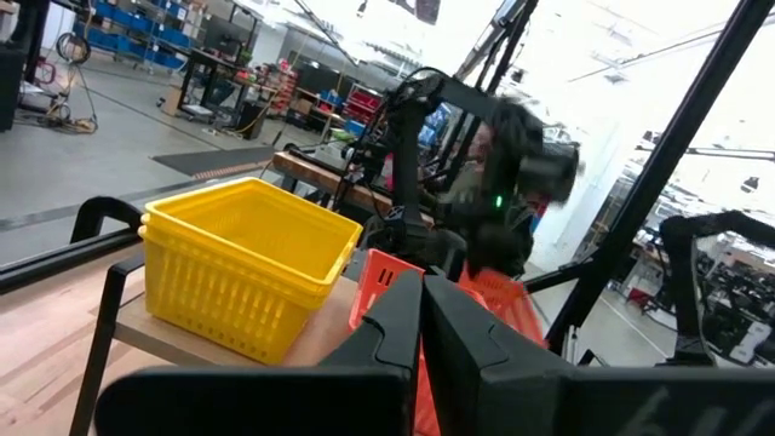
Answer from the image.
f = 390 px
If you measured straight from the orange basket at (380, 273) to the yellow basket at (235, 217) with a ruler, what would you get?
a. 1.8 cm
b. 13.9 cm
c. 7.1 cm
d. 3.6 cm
b. 13.9 cm
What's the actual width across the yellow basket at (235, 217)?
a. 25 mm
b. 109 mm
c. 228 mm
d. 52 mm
b. 109 mm
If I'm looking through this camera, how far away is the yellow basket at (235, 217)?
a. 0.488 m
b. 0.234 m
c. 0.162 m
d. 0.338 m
d. 0.338 m
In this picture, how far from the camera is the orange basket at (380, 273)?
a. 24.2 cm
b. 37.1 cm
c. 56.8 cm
b. 37.1 cm
